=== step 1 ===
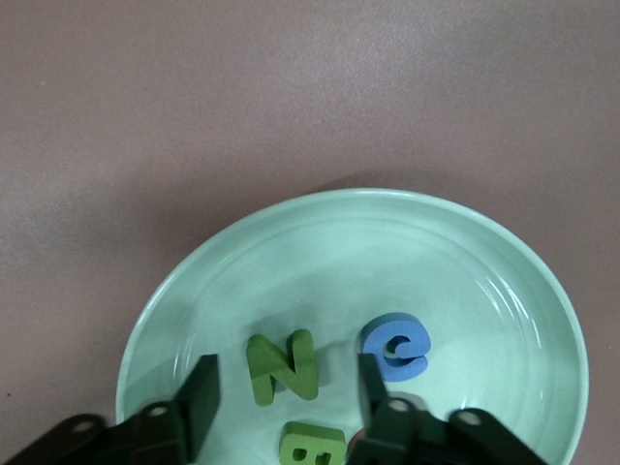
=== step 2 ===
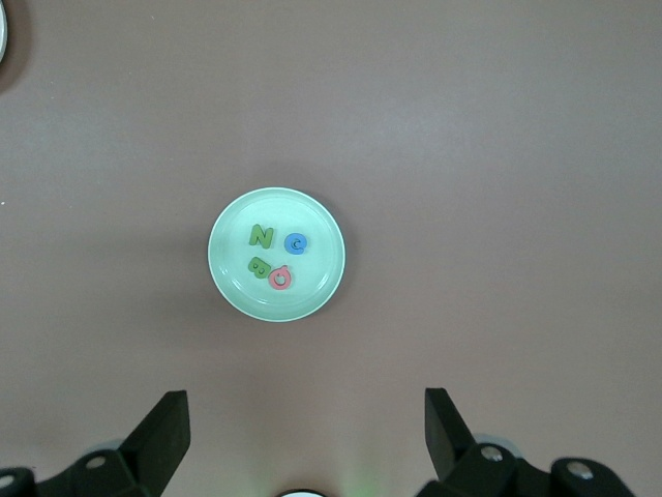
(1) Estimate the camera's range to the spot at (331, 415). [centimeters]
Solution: About 64.9cm from the camera.
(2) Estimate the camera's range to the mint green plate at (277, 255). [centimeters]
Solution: Around 60.0cm.
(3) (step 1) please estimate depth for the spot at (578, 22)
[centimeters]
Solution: It's 14.8cm away.
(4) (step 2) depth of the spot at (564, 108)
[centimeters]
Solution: Close to 56.0cm.
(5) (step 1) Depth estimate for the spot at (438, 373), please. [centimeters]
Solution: Maybe 17.8cm.
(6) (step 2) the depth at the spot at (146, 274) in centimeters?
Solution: It's about 61.1cm away.
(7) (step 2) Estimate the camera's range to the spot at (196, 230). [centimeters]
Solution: It's 59.9cm away.
